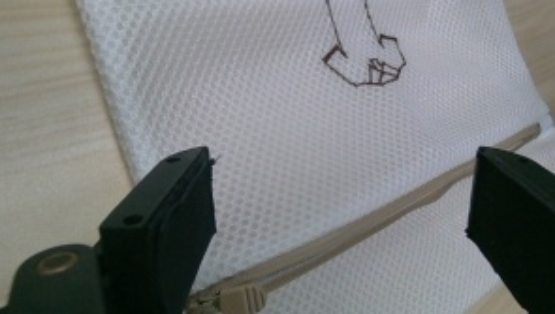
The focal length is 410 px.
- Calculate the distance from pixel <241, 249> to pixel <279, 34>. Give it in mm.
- ~107 mm
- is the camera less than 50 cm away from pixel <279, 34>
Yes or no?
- yes
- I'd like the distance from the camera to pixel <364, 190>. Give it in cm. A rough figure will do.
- ~21 cm
